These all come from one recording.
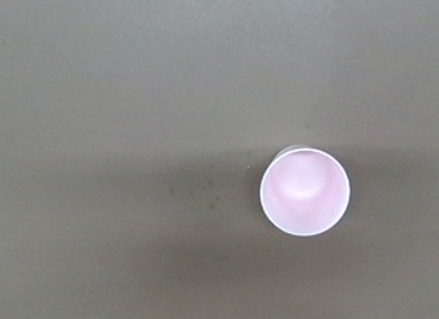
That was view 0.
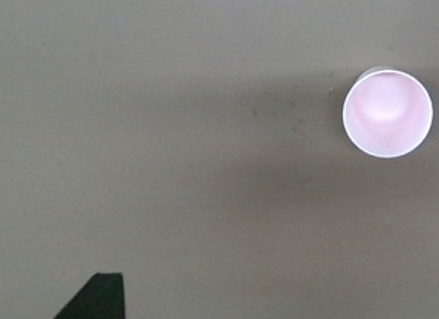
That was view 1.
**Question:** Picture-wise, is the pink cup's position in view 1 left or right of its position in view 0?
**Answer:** right

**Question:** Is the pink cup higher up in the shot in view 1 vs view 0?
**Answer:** yes

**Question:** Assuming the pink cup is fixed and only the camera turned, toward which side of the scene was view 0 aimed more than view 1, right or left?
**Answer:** right

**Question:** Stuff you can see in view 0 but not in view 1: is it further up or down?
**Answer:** up

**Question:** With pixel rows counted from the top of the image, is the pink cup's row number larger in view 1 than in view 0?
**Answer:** no

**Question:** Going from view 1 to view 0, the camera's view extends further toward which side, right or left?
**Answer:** right

